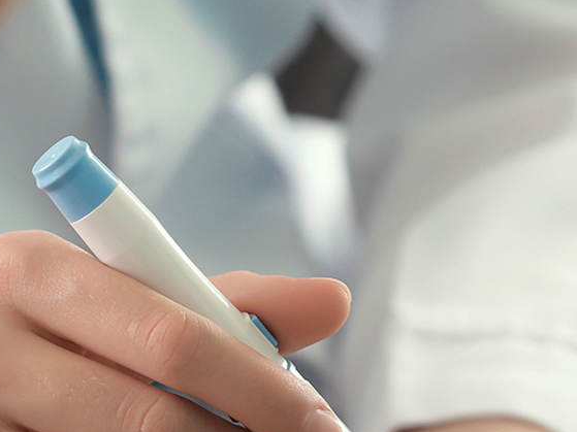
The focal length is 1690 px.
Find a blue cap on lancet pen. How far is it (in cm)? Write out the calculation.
Position in the image: (73, 177)
Opposite edges: (47, 150), (98, 204)
Apparent size = sqrt((98 - 47)^2 + (204 - 150)^2) = 74 px
Physical size ≈ 1.7 cm
Distance from the camera = focal length * physical size / apparent size = 1690 * 1.7 / 74 = 38.8 cm
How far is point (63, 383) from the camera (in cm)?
40.7
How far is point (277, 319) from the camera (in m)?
0.423
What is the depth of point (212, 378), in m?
0.397
